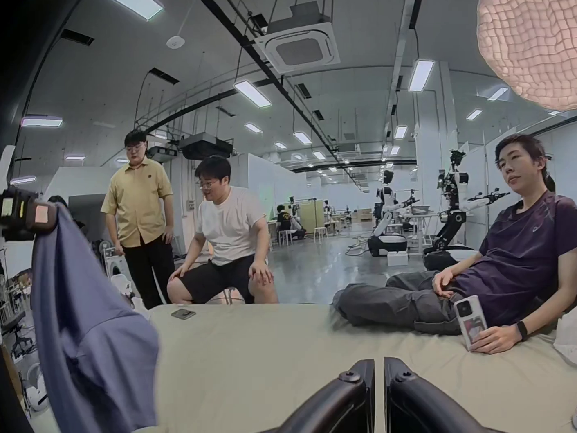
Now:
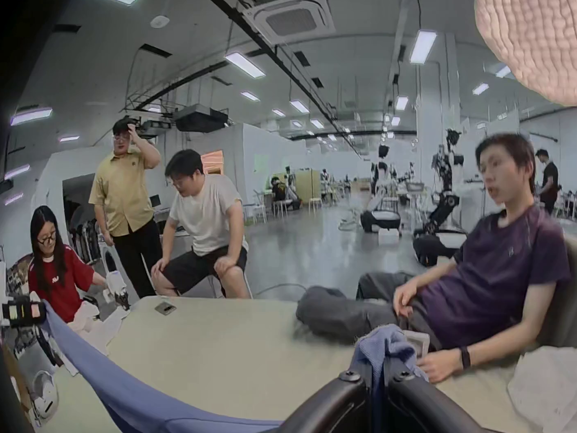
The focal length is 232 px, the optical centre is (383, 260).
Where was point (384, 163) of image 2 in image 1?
[389, 188]
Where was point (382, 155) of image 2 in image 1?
[387, 181]
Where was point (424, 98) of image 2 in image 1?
[423, 125]
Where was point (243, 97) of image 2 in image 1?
[246, 129]
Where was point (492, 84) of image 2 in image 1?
[486, 108]
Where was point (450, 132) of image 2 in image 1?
[453, 152]
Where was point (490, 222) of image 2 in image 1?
[510, 212]
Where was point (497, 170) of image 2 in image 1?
[516, 162]
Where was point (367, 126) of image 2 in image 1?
[366, 157]
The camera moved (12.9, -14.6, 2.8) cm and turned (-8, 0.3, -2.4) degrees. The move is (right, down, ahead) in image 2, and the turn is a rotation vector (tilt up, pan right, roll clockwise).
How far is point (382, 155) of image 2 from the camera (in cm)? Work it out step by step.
Same point in image 1: (387, 181)
Lens distortion: too large to triangulate
Estimated depth ≈ 382.1 cm
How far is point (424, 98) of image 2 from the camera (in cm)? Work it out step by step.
Same point in image 1: (423, 125)
Lens distortion: too large to triangulate
Estimated depth ≈ 484.8 cm
